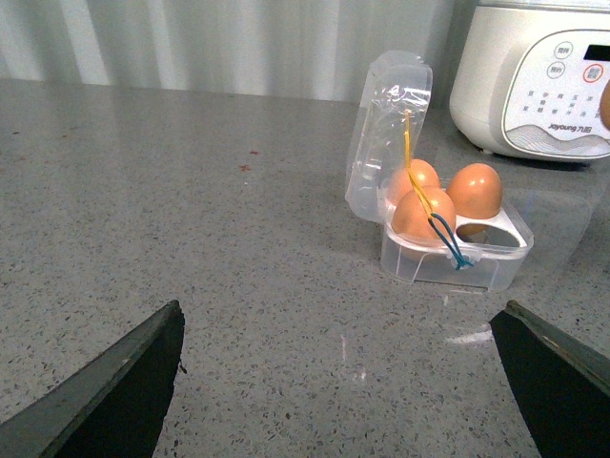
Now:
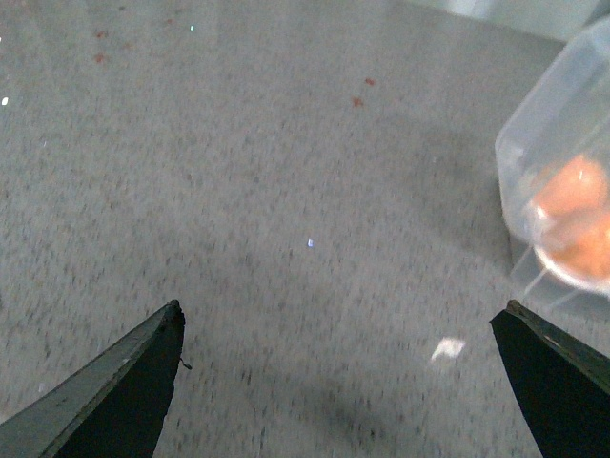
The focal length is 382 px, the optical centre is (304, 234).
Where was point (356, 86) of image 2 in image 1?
[242, 157]
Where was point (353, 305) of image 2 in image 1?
[256, 316]
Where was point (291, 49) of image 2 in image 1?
[181, 140]
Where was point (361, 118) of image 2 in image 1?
[249, 179]
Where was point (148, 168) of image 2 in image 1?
[45, 247]
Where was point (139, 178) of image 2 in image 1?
[36, 257]
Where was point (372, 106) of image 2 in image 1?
[258, 169]
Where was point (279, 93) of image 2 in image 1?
[173, 172]
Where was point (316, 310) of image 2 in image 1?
[222, 327]
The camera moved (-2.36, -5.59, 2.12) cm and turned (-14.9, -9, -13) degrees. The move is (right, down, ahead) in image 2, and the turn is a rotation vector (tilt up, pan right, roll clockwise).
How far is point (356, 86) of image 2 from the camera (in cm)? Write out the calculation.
Same point in image 1: (242, 157)
Lens distortion: small
With the camera's turn undone = (242, 157) rotated by (14.9, 9, 13) degrees = (332, 41)
Parallax in y = 41 − 86 = -45 px
Pixels from centre = 41 − 234 = -193 px
Depth = (focal length × move down − pixels from centre × move ahead) / parallax = (382 × (-5.59) − (-193) × 2.12) / (-45) = (-2135.38 − (-409.16)) / (-45) = -1726.22 / (-45) = 38.4 cm
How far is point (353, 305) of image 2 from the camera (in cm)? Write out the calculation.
Same point in image 1: (256, 316)
Lens distortion: small
With the camera's turn undone = (256, 316) rotated by (14.9, 9, 13) degrees = (311, 210)
Parallax in y = 210 − 305 = -95 px
Pixels from centre = 210 − 234 = -24 px
Depth = (focal length × move down − pixels from centre × move ahead) / parallax = (382 × (-5.59) − (-24) × 2.12) / (-95) = (-2135.38 − (-50.88)) / (-95) = -2084.5 / (-95) = 21.9 cm
